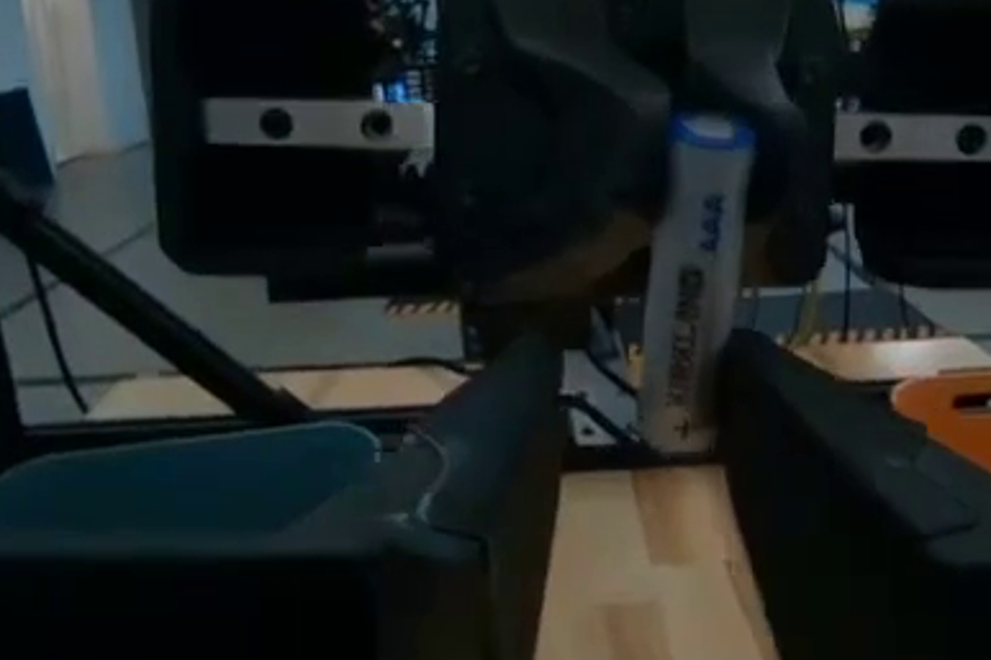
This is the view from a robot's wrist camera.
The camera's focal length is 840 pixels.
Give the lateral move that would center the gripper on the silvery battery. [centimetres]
right by 0.6 centimeters
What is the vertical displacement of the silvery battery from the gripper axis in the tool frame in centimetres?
up by 1.3 centimeters
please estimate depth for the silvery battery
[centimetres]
9.9 centimeters
